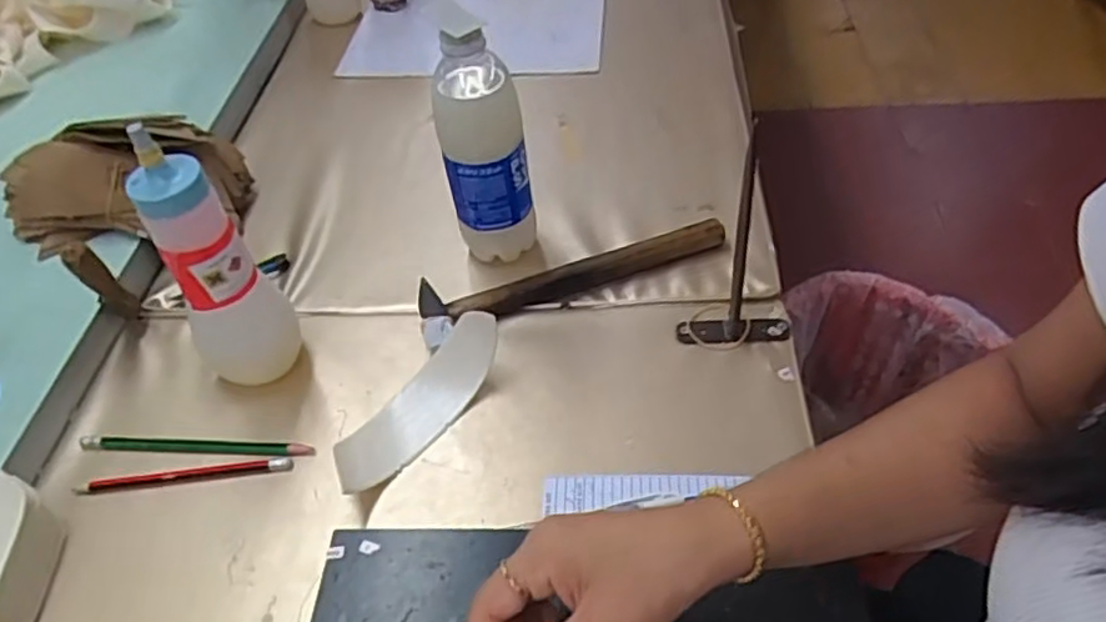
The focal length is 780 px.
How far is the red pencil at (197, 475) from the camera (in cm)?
52.6
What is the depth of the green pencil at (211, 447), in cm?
54.3
